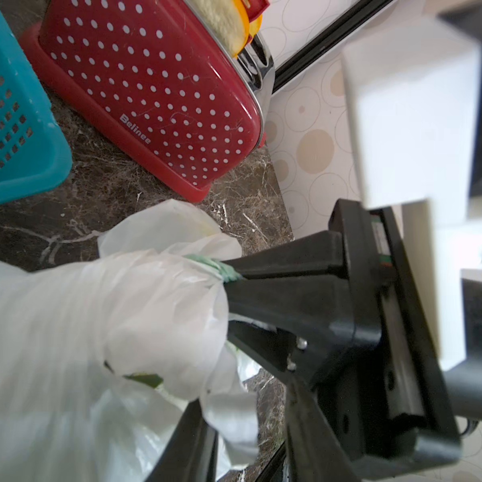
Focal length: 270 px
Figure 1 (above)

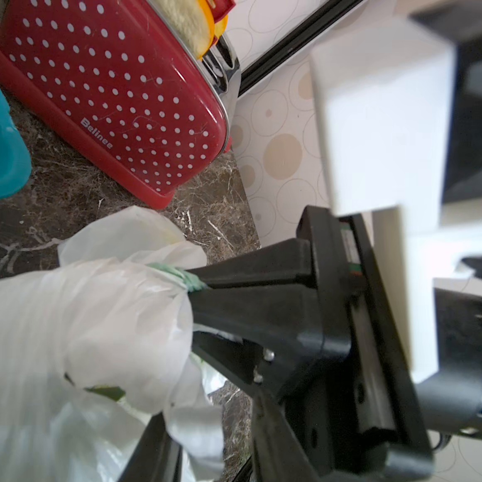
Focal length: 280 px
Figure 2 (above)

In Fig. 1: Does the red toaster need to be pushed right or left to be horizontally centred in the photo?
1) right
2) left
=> 1
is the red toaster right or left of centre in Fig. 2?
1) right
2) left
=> 2
